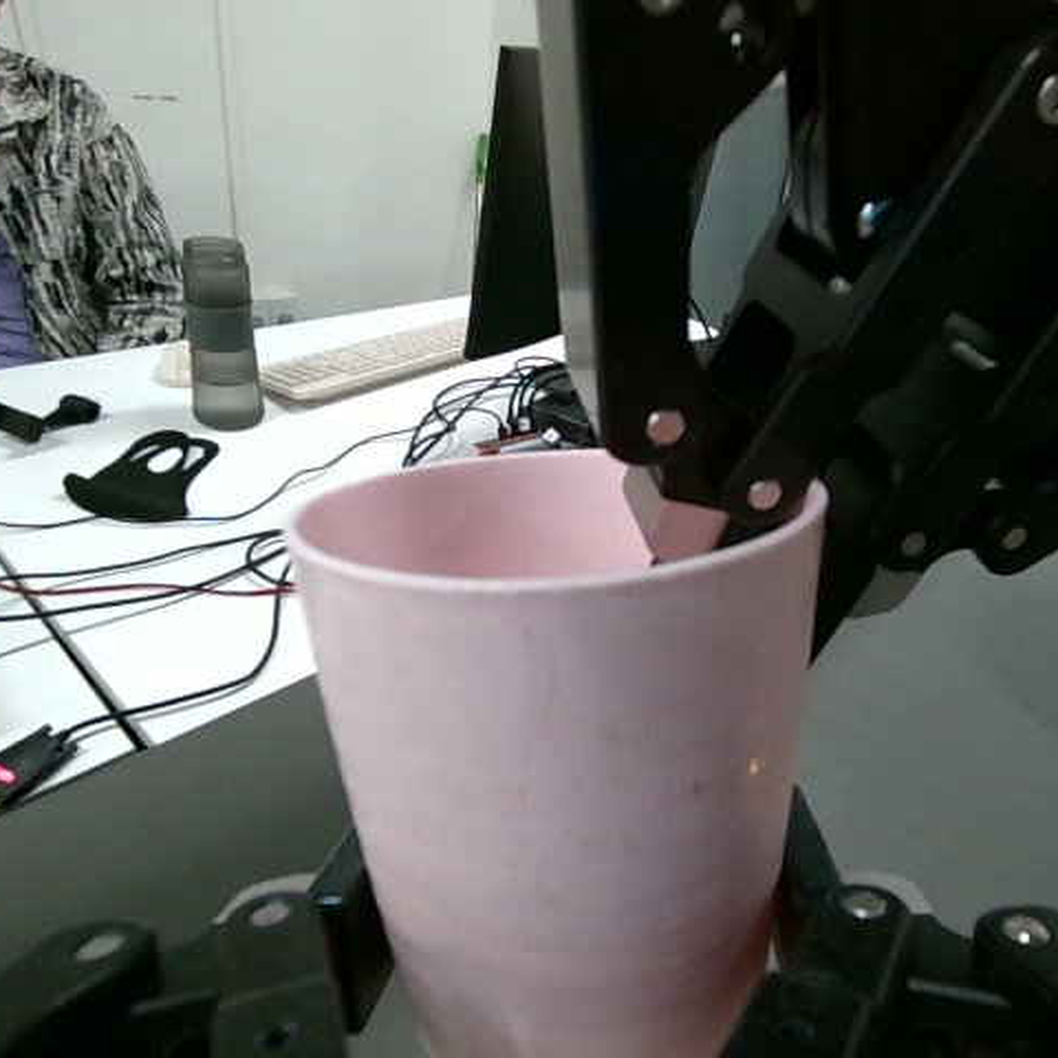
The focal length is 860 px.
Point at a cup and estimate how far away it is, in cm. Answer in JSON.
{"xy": [565, 717], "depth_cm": 8.5}
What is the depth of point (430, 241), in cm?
261.0
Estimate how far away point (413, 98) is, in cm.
236.0
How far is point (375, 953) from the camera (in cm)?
12.9
